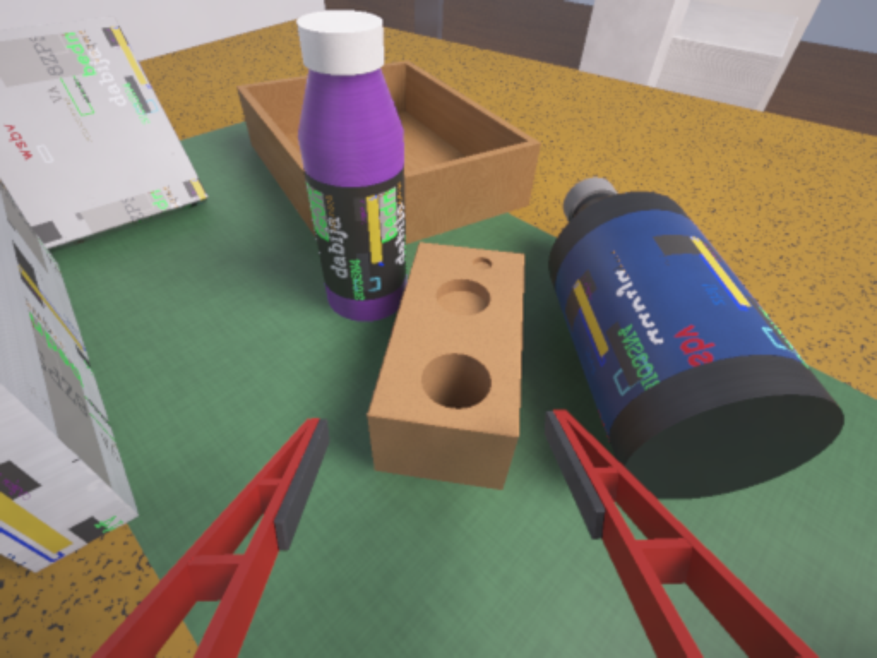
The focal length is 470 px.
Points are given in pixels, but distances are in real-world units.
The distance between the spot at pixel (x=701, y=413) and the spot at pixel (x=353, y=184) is 15 cm.
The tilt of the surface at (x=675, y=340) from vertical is 57°.
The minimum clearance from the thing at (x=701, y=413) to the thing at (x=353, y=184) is 7 cm.
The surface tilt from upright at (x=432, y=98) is 0°.
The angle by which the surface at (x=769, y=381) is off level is 3°.
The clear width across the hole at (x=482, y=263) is 1 cm.
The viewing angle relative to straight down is 44°.
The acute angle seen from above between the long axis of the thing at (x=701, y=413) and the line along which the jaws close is 88°.
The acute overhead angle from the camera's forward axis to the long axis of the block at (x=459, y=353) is 6°.
